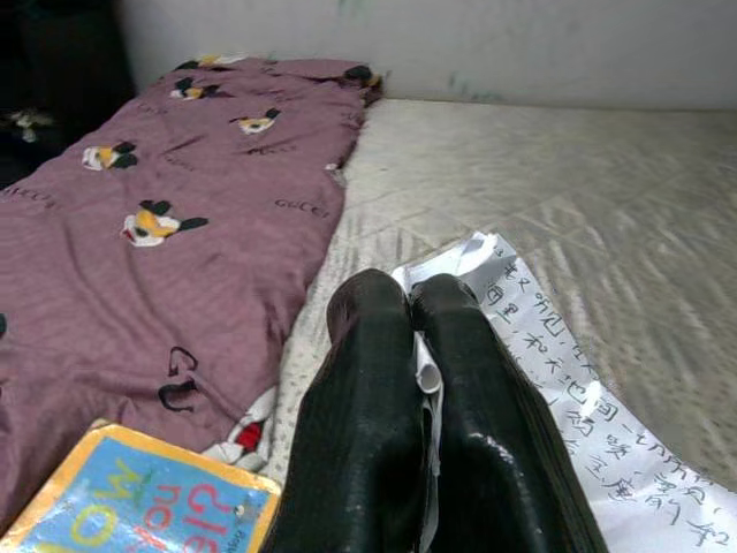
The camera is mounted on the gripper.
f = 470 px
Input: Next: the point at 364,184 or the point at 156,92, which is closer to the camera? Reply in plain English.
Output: Looking at the point at 364,184 and the point at 156,92, the camera sits closer to the point at 364,184.
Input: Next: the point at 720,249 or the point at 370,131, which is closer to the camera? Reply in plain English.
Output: Looking at the point at 720,249 and the point at 370,131, the camera sits closer to the point at 720,249.
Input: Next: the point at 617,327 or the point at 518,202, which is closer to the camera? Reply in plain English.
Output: Looking at the point at 617,327 and the point at 518,202, the camera sits closer to the point at 617,327.
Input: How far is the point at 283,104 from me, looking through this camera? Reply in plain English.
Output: The distance between the lens and the point at 283,104 is 1182 mm.
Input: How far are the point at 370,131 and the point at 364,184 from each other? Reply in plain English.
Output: The distance from the point at 370,131 to the point at 364,184 is 291 mm.
